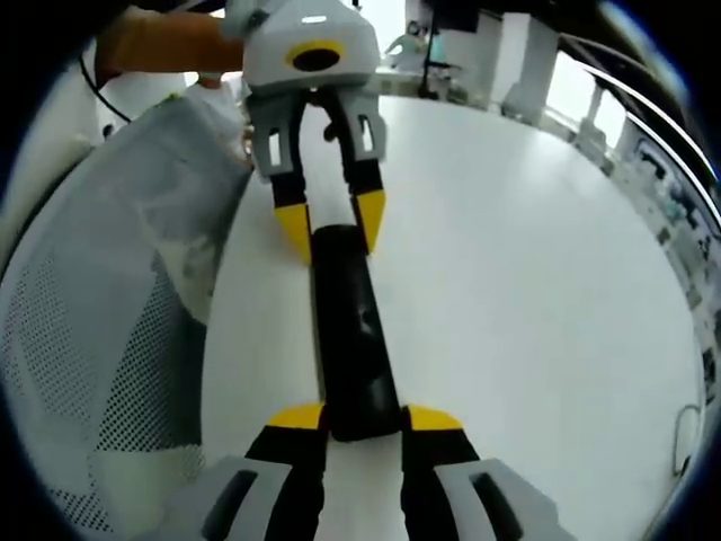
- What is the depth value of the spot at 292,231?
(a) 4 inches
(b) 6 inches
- (b) 6 inches
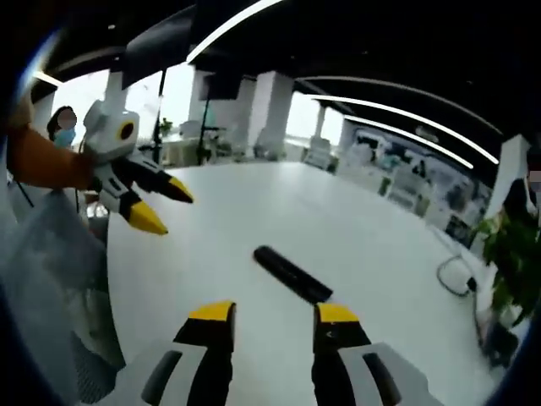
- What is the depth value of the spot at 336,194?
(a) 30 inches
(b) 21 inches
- (a) 30 inches
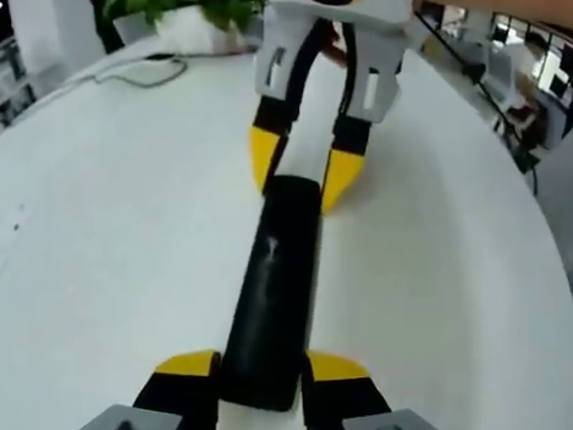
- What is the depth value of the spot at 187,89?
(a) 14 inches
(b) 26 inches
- (a) 14 inches
